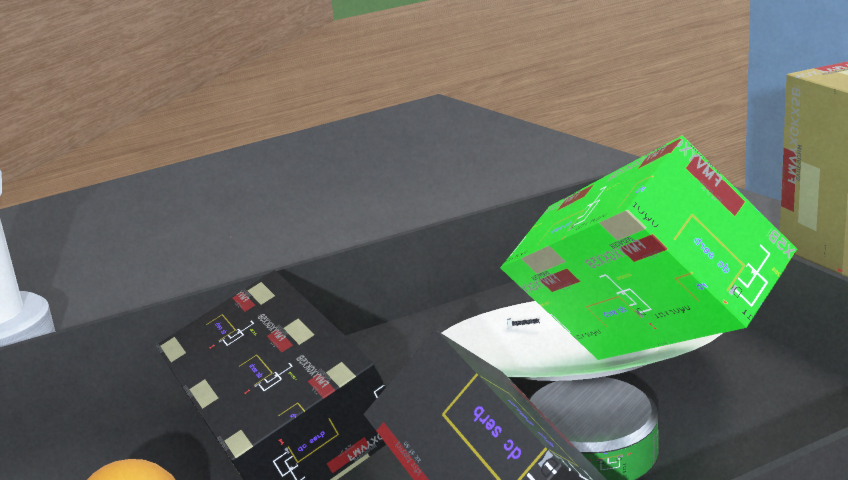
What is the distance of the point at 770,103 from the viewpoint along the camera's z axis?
7.530 ft

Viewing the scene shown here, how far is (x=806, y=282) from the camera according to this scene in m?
0.746

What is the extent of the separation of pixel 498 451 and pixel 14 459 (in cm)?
37.8

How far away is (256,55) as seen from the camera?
4770 millimetres

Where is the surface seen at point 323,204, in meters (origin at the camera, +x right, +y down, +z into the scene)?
(-0.109, -0.038, 1.151)

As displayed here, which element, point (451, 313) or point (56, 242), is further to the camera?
point (56, 242)

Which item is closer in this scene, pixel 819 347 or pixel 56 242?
pixel 819 347

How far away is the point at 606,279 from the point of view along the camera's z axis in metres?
0.627

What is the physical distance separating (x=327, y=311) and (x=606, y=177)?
0.935ft

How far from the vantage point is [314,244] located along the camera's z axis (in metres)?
1.050

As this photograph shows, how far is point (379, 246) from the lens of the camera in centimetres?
84.9

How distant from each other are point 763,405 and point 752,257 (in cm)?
17.5

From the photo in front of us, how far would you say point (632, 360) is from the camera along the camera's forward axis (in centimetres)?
70.6

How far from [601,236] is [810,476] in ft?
0.544

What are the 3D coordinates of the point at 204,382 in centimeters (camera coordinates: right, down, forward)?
(-14.3, 9.3, 69.2)

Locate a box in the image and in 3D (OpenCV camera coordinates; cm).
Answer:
(278,384), at (-9.0, 9.0, 65.9)

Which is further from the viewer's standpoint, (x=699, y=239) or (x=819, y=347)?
(x=819, y=347)

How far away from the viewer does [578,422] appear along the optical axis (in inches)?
25.67
